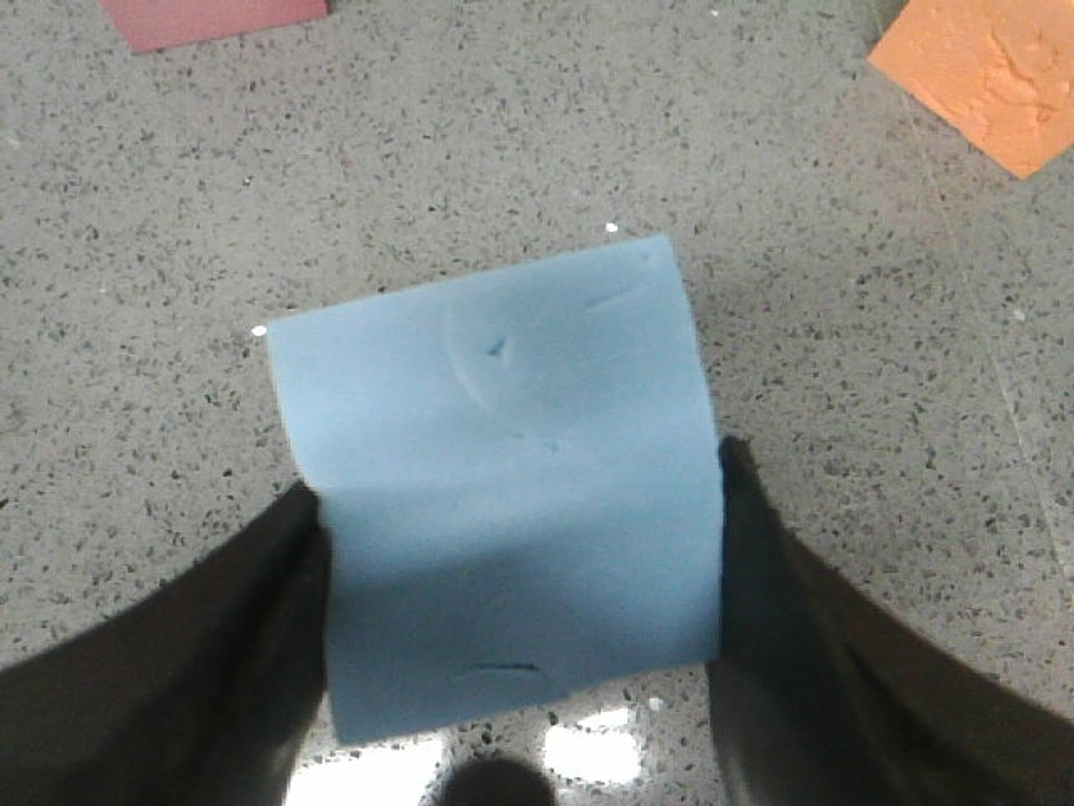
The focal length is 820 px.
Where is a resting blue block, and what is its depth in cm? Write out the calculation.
Location: (500, 432)
Opposite edges: (462, 279), (552, 699)
Size in the image = sqrt((552 - 462)**2 + (699 - 279)**2) = 430 px
True size ~ 5.8 cm
Depth = focal length * true size / size in the image = 820 * 5.8 / 430 = 11.1 cm
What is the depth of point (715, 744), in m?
0.110
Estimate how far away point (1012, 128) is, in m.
0.247
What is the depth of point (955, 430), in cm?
23.9
